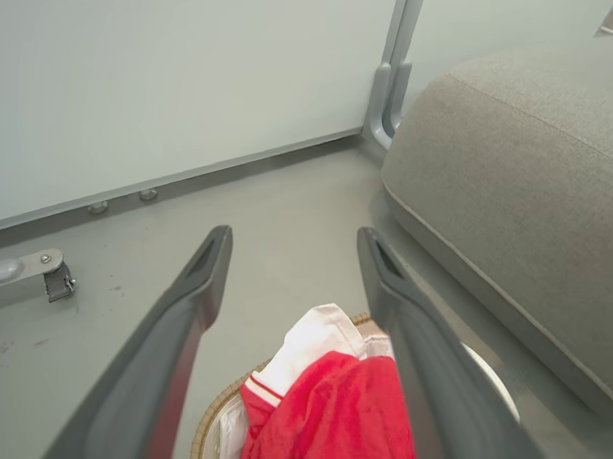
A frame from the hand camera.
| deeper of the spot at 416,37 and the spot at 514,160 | the spot at 416,37 |
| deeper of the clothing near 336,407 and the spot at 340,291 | the spot at 340,291 |
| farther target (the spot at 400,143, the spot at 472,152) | the spot at 400,143 |
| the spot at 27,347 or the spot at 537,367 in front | the spot at 27,347 |
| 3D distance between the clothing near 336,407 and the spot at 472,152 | 36.6 centimeters |
